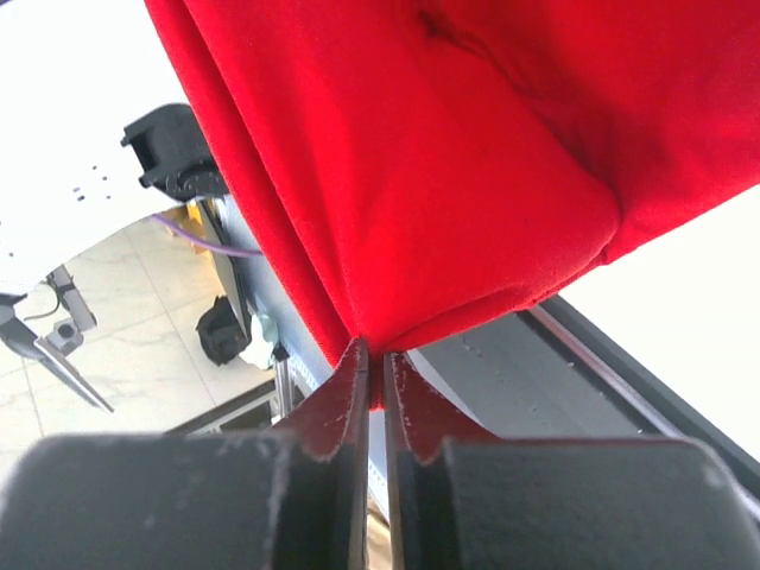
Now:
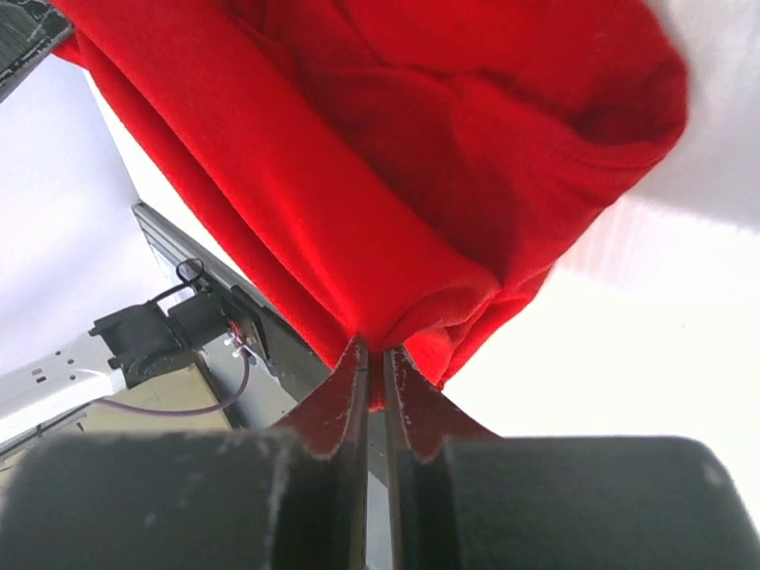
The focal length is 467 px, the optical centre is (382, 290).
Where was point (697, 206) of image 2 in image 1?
out of view
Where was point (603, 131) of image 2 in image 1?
out of view
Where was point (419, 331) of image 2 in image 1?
moved
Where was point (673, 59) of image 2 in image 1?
out of view
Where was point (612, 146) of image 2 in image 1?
out of view
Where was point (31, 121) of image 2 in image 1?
out of view
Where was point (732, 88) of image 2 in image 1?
out of view
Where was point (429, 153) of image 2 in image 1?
out of view
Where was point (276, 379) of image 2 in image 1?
hidden
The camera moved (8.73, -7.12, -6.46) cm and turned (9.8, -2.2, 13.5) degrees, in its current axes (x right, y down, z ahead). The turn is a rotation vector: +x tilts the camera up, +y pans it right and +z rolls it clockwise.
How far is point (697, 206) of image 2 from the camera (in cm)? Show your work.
Same point in image 1: out of view, so can't triangulate
Depth by eye ≈ 14.4 cm
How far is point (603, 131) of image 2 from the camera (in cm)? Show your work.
Same point in image 1: out of view, so can't triangulate
Depth by eye ≈ 14.9 cm
